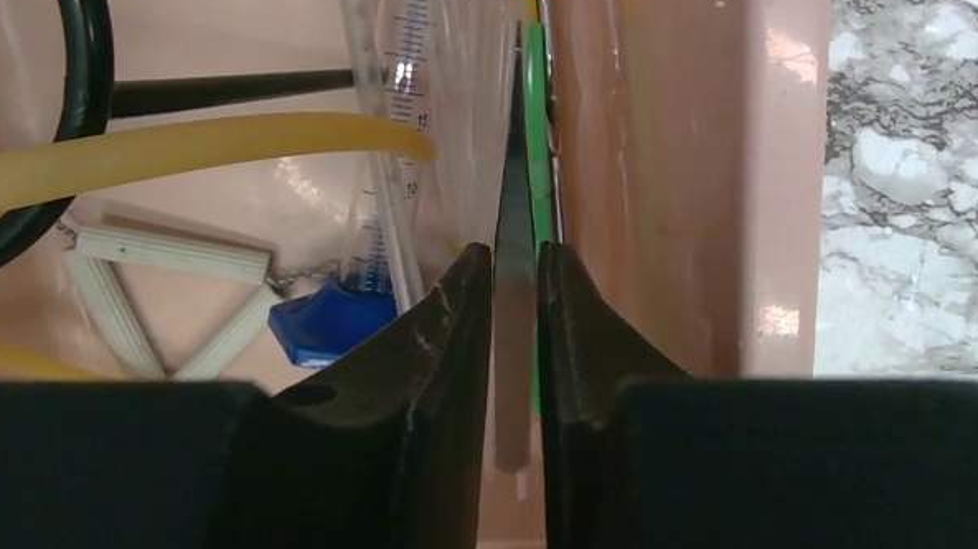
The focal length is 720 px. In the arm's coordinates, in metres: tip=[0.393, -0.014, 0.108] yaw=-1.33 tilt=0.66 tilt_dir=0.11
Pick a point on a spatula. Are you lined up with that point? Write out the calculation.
Spatula: pixel (517, 210)
Where the gripper would land if lowered vertically: (508, 192)
Gap right in the picture ≈ 0.003 m
Gap up in the picture ≈ -0.005 m
Picture right, in the arm's axes = (cos(yaw), sin(yaw)) = (cos(-1.33), sin(-1.33)) = (0.238, -0.971)
Picture up, in the arm's axes = (-sin(yaw), cos(yaw)) = (0.971, 0.238)
Move = gap right * picture right + gap up * picture up = 0.003 * (0.238, -0.971) + (-0.005) * (0.971, 0.238) = (-0.004, -0.004) m
New position = tip + move = (0.393, -0.014) + (-0.004, -0.004) = (0.389, -0.018) m
Distance to move = sqrt((-0.004)^2 + (-0.004)^2) = 0.006 m
Lined up (within 0.02 m)? 0.006 < 0.02, so yes
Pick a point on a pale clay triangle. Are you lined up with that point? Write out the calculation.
Pale clay triangle: pixel (162, 284)
Where the gripper would land if lowered vertically: (508, 192)
Gap right in the picture ≈ -0.112 m
Gap up in the picture ≈ -0.037 m
Picture right, in the arm's axes = (cos(yaw), sin(yaw)) = (cos(-1.33), sin(-1.33)) = (0.238, -0.971)
Picture up, in the arm's axes = (-sin(yaw), cos(yaw)) = (0.971, 0.238)
Move = gap right * picture right + gap up * picture up = -0.112 * (0.238, -0.971) + (-0.037) * (0.971, 0.238) = (-0.063, 0.100) m
New position = tip + move = (0.393, -0.014) + (-0.063, 0.100) = (0.330, 0.086) m
Distance to move = sqrt((-0.063)^2 + 0.100^2) = 0.118 m
Lined up (within 0.02 m)? 0.118 >= 0.02, so no
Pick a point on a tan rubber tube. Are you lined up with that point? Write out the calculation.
Tan rubber tube: pixel (132, 160)
Where the gripper would land if lowered vertically: (508, 192)
Gap right in the picture ≈ -0.057 m
Gap up in the picture ≈ 0.029 m
Picture right, in the arm's axes = (cos(yaw), sin(yaw)) = (cos(-1.33), sin(-1.33)) = (0.238, -0.971)
Picture up, in the arm's axes = (-sin(yaw), cos(yaw)) = (0.971, 0.238)
Move = gap right * picture right + gap up * picture up = -0.057 * (0.238, -0.971) + 0.029 * (0.971, 0.238) = (0.015, 0.062) m
New position = tip + move = (0.393, -0.014) + (0.015, 0.062) = (0.408, 0.048) m
Distance to move = sqrt(0.015^2 + 0.062^2) = 0.064 m
Lined up (within 0.02 m)? 0.064 >= 0.02, so no
